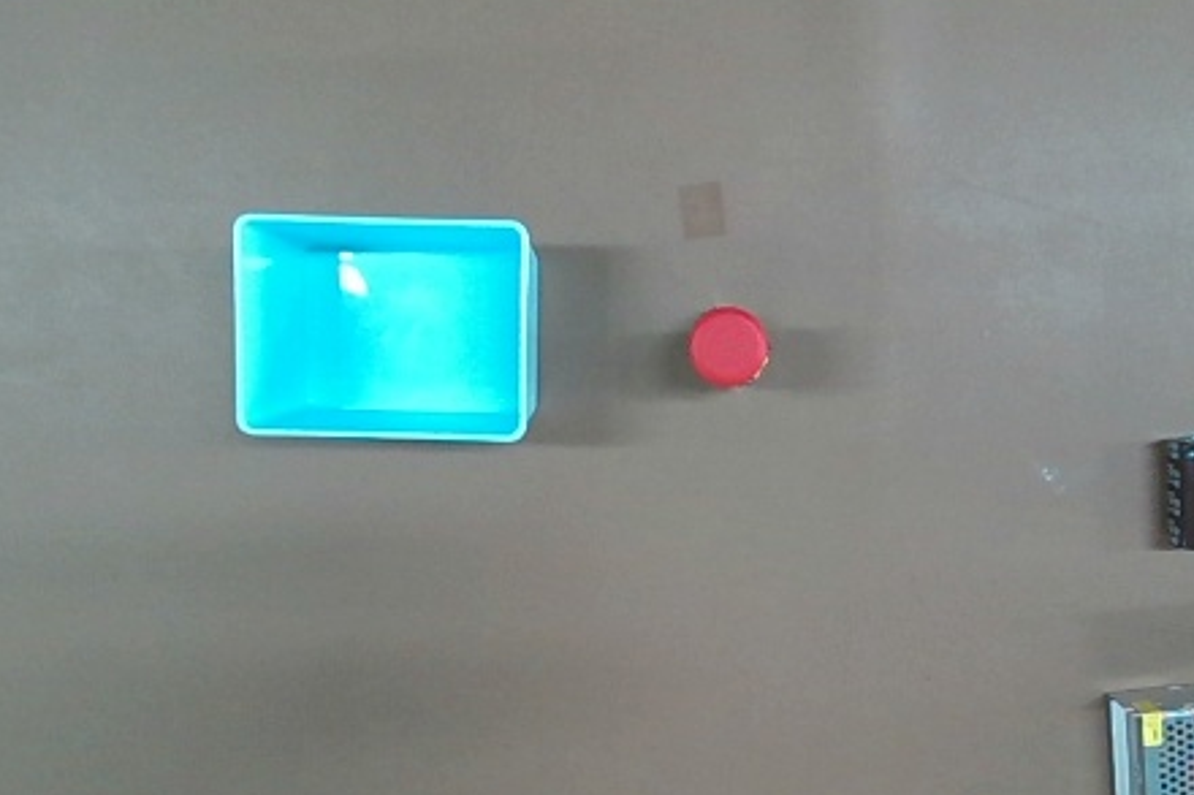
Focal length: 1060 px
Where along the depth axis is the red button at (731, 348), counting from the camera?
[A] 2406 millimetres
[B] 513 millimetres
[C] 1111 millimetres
B

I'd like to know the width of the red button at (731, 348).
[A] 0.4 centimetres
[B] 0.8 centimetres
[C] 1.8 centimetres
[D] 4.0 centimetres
D

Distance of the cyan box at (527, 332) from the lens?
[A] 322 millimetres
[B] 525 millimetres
B

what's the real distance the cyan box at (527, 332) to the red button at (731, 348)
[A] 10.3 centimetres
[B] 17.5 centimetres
A

